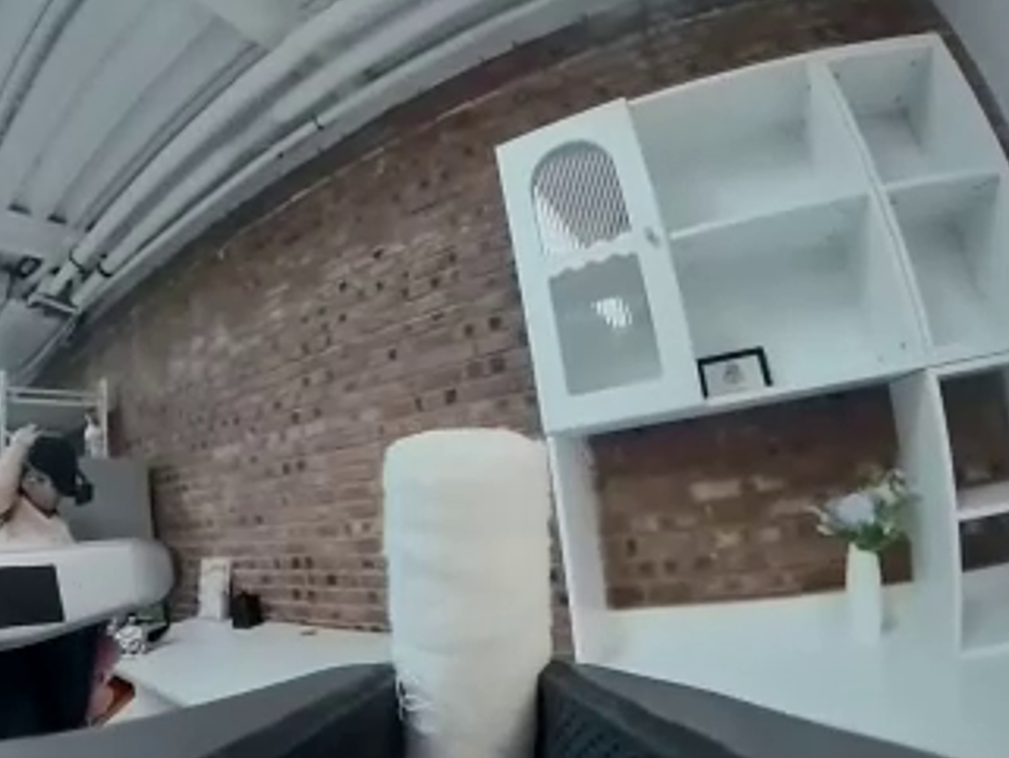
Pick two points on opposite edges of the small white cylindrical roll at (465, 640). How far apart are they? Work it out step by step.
Actual size ≈ 3.6 cm
Edges: (391, 644), (551, 637)
Size in the image = sqrt((551 - 391)^2 + (644 - 637)^2) = 160 px
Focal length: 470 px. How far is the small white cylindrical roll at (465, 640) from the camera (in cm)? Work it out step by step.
Distance = focal length * actual size / size in the image = 470 * 3.6 / 160 = 10.6 cm
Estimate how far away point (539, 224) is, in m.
0.935
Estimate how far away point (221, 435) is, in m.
1.876
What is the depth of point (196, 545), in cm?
193.5
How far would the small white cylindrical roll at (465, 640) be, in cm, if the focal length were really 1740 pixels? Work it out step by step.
Distance = focal length * actual size / size in the image = 1740 * 3.6 / 160 = 39.1 cm
